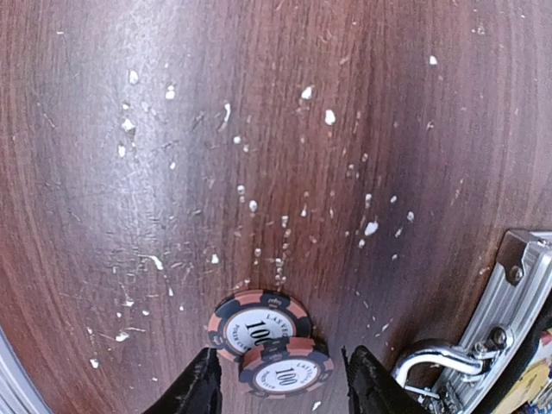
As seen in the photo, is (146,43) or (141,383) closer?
(146,43)

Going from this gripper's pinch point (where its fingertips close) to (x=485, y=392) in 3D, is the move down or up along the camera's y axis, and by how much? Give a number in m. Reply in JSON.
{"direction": "down", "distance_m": 0.034}

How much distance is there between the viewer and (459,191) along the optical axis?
0.314 ft

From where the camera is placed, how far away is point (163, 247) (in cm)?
9.4

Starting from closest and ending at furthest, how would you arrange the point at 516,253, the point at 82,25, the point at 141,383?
the point at 82,25, the point at 516,253, the point at 141,383

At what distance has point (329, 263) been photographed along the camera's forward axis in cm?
10.1

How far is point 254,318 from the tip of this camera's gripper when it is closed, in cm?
2.0

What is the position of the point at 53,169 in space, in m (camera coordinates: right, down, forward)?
(-0.080, -0.013, 0.082)

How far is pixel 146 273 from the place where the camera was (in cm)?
9.7

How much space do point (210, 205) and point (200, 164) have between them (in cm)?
1.3

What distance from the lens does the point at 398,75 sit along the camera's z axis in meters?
0.081

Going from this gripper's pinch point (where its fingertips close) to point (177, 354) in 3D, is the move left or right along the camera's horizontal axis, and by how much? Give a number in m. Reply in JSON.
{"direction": "left", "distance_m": 0.046}

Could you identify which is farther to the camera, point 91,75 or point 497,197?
point 497,197

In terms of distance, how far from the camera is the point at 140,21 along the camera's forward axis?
70 mm

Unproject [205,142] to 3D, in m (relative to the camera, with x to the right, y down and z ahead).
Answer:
(-0.022, -0.019, 0.084)

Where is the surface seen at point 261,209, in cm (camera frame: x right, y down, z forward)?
(-0.6, 0.1, 9.2)

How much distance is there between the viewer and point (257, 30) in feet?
0.244

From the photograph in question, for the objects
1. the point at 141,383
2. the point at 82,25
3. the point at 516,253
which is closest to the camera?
the point at 82,25

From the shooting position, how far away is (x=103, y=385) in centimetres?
11.8

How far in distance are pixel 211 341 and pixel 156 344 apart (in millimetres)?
26

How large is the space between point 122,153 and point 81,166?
0.057 feet

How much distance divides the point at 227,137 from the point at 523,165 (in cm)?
12.1

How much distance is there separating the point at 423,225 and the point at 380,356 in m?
0.068

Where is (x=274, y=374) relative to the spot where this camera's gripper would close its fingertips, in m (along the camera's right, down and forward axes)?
(-0.004, 0.012, 0.010)

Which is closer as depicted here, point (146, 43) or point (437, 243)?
point (146, 43)

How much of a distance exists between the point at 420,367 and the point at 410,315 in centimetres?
4.5

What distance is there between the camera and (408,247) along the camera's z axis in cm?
10.1
